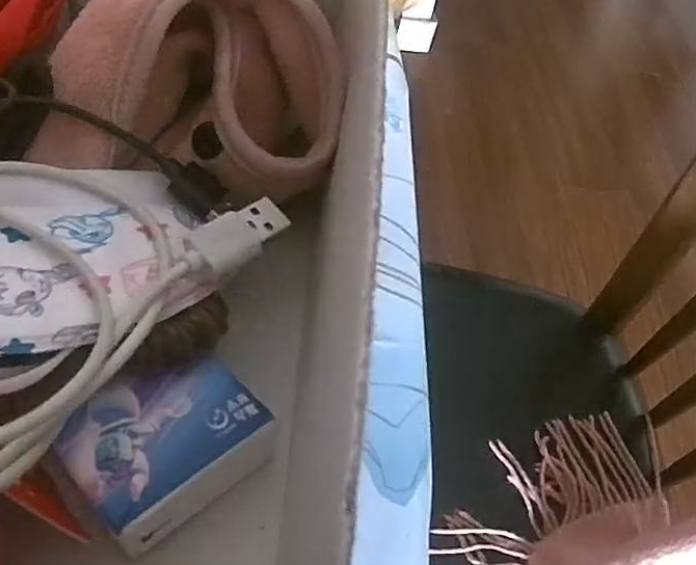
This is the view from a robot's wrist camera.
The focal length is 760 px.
Where along the depth axis is the surface at x=316, y=134, counting from the camera? Answer in a sentence. -> Along the camera's viewing axis, the surface at x=316, y=134 is 23.0 centimetres out.
Taking 91 centimetres as the threshold, is the surface at x=461, y=146 beyond it from the camera? -> yes
How much farther away does the surface at x=533, y=362 sit than the surface at x=276, y=361? Answer in a sentence. -> Depth-wise, the surface at x=533, y=362 exceeds the surface at x=276, y=361 by 40.5 centimetres.
The surface at x=624, y=308 is how far from the camera? Tell me briefly. -> The surface at x=624, y=308 is at a depth of 66.4 centimetres.
Taking the surface at x=16, y=446 as the reference, how far behind it is the surface at x=124, y=197 in depth? Answer in a sentence. -> From the camera, the surface at x=124, y=197 is more distant than the surface at x=16, y=446 by 5.1 centimetres.
how far apart the surface at x=316, y=134 and the surface at x=533, y=362
Answer in a sentence. -> The real-world distance between the surface at x=316, y=134 and the surface at x=533, y=362 is approximately 45.6 centimetres.
